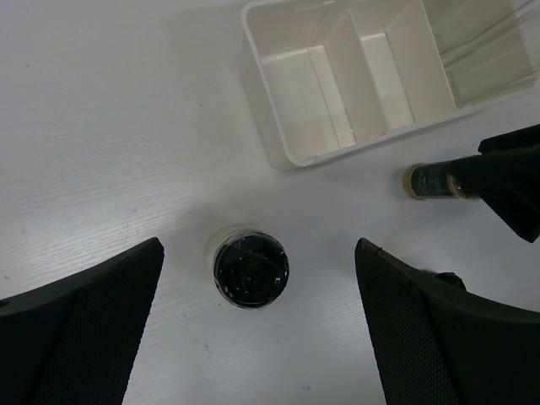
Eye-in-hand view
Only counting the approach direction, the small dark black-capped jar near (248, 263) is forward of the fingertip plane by 0.037m.
